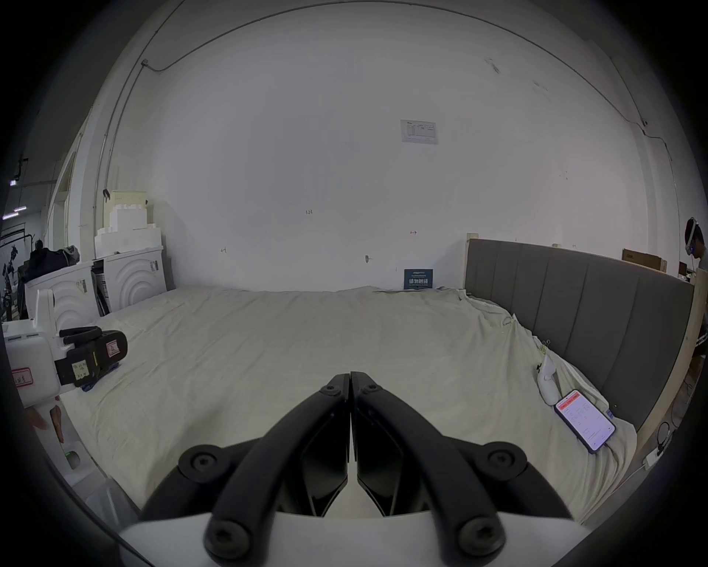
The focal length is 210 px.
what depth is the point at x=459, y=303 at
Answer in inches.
32.6 inches

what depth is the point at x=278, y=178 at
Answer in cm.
113.1 centimetres

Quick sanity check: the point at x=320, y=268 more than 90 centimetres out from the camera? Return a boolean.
true

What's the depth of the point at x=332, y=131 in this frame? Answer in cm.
104.2 centimetres

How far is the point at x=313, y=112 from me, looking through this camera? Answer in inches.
39.8 inches

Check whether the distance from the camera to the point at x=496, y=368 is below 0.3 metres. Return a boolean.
false

